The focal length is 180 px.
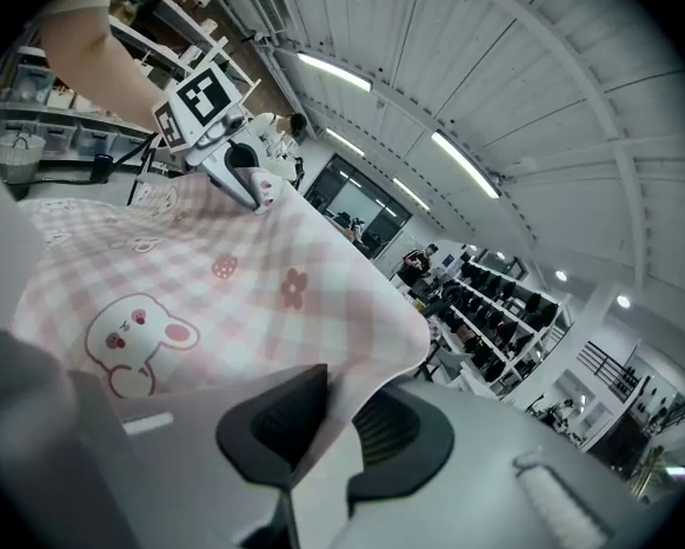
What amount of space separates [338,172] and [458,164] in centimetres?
384.3

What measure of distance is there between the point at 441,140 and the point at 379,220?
380.9 cm

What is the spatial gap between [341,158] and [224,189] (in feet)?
20.09

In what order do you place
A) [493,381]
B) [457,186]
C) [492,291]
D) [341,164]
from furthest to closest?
[341,164]
[457,186]
[492,291]
[493,381]

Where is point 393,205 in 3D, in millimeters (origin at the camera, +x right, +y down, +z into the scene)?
(1628, -2202, 5344)

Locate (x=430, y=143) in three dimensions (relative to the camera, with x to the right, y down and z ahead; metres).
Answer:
(1.418, -2.139, 2.334)

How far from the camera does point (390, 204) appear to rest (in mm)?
5341

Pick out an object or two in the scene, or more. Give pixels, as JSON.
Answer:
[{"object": "cloth", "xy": [326, 423]}]

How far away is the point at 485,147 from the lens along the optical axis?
5.131 ft

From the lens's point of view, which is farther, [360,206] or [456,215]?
[360,206]

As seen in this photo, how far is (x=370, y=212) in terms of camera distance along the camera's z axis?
5.43 metres

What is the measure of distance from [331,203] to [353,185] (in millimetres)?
906

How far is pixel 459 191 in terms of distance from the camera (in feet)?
9.58

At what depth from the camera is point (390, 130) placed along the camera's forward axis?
108.50 inches

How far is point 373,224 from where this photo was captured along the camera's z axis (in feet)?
18.04

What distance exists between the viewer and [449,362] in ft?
5.27

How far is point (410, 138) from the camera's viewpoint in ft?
8.51

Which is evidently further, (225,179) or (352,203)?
(352,203)
